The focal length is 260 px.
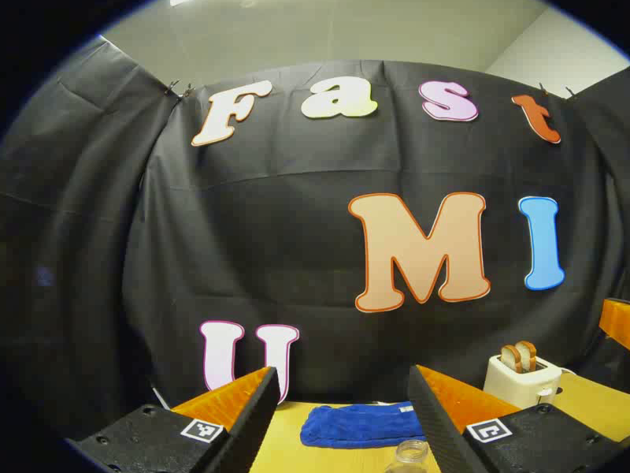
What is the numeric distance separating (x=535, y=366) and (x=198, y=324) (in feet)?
2.771

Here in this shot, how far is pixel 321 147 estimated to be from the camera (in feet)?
2.149

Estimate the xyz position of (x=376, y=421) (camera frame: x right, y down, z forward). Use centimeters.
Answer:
(11.6, 44.4, 38.8)

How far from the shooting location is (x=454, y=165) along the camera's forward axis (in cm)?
58.0

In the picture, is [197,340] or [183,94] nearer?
[197,340]

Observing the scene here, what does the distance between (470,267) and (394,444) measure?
492 mm

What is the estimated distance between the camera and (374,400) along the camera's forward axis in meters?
0.518

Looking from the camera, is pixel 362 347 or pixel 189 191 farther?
pixel 189 191

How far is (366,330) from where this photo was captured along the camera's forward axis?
21.60 inches

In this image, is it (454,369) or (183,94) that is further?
(183,94)

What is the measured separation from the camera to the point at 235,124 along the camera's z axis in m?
0.787

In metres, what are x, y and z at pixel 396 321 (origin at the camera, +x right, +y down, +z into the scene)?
(0.190, 0.226, 0.540)

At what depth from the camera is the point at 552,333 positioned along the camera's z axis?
0.396 m

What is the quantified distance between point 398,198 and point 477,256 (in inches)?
10.21

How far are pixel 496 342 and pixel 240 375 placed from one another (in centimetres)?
70.7

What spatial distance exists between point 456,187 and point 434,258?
8.87 inches

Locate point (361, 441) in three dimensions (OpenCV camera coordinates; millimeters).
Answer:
(72, 437, 318)

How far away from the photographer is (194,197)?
687mm

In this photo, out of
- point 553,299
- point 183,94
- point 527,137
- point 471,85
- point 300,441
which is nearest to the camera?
point 300,441

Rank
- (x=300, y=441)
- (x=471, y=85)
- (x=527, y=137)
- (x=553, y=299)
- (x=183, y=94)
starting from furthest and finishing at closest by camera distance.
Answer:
(x=183, y=94) → (x=471, y=85) → (x=527, y=137) → (x=553, y=299) → (x=300, y=441)

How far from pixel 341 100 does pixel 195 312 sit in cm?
87.2

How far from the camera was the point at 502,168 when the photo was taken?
1.803ft

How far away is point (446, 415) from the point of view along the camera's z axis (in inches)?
2.69
